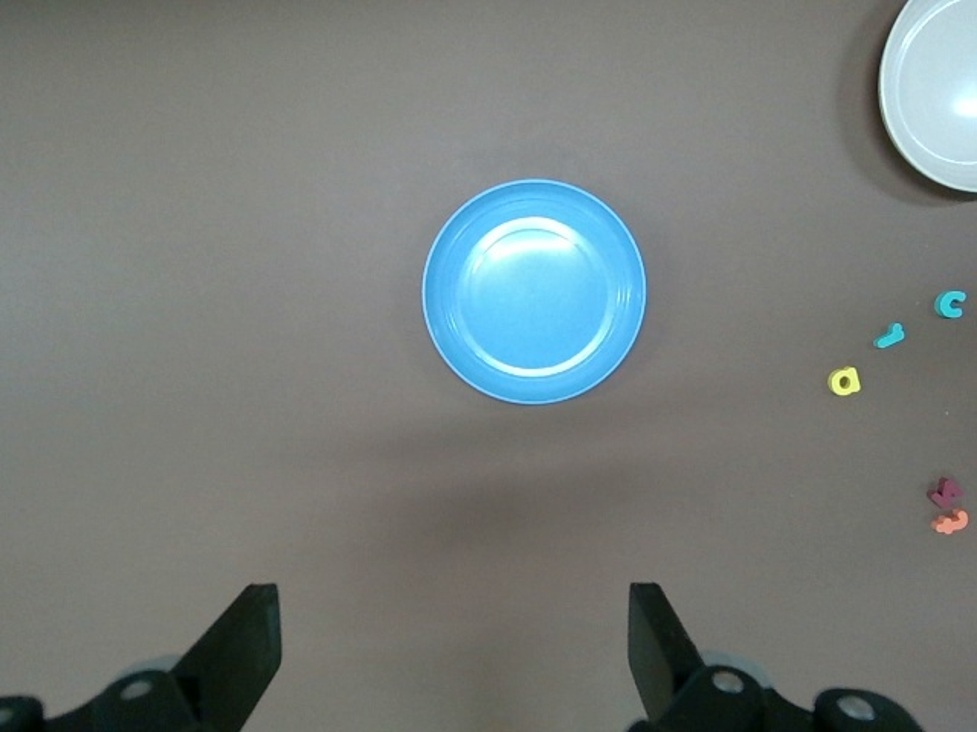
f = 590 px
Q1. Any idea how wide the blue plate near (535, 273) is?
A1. ~0.196 m.

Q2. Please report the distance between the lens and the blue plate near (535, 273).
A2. ~0.540 m.

